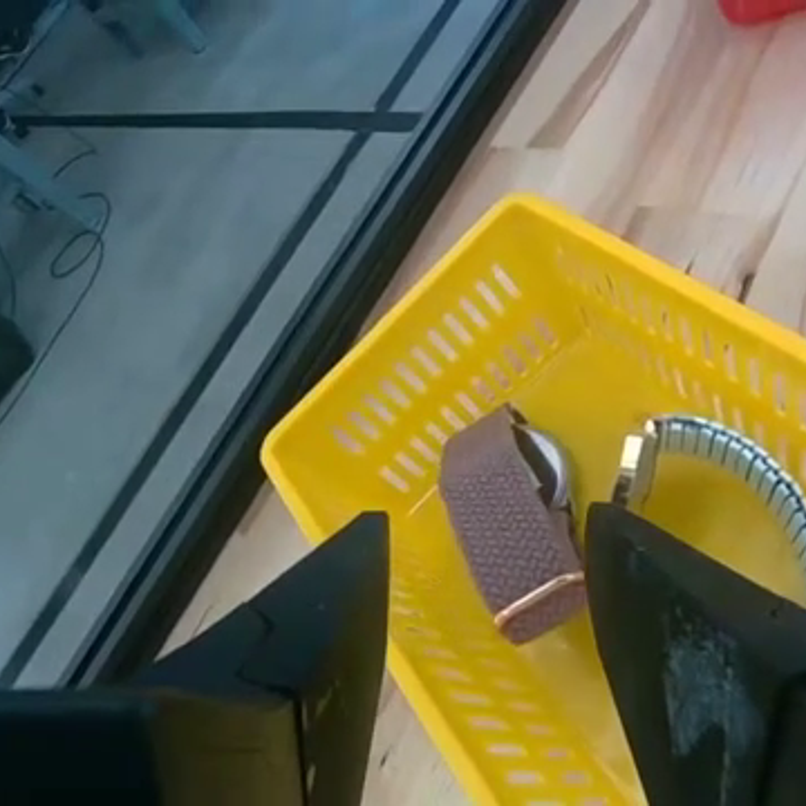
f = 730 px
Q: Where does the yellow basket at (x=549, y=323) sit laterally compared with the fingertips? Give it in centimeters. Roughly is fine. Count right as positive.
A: +3
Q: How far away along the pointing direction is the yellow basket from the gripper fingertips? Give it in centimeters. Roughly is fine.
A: 14
